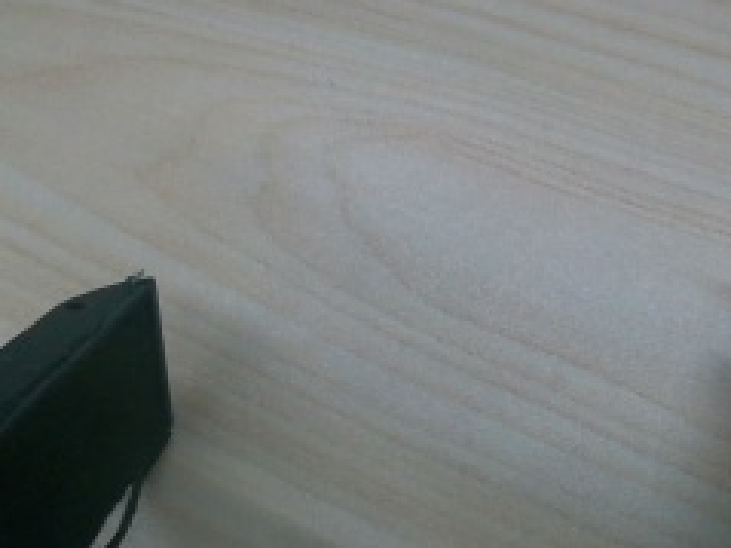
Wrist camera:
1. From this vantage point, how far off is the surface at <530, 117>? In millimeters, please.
122
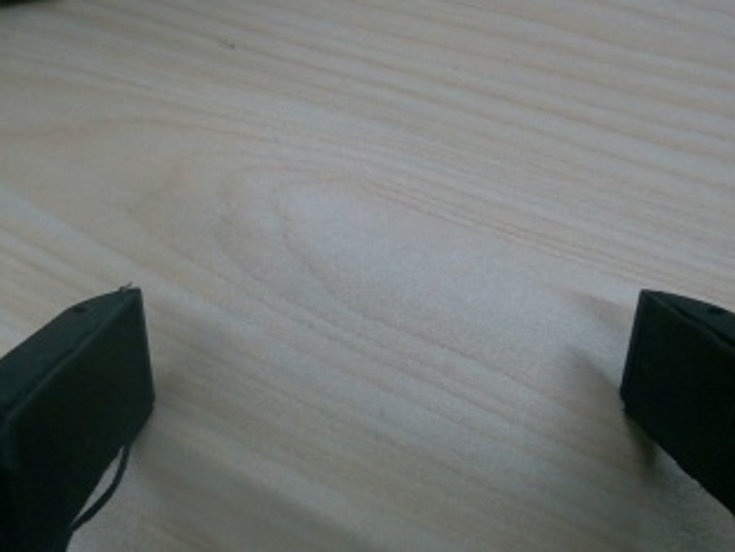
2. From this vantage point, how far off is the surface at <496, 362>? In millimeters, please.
103
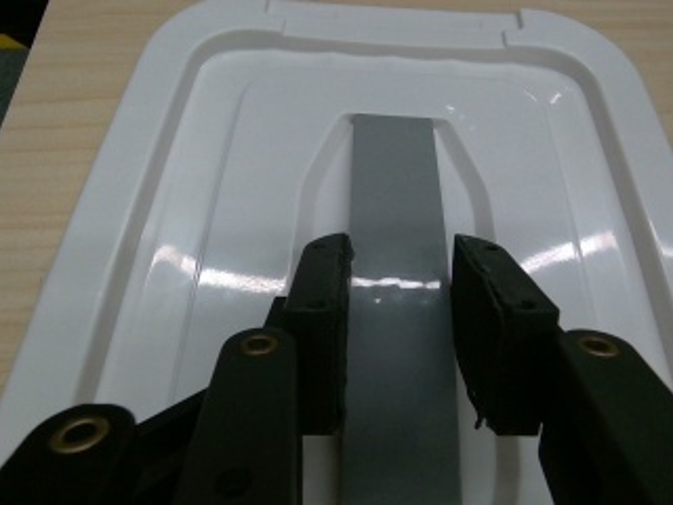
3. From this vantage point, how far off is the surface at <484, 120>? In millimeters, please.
155
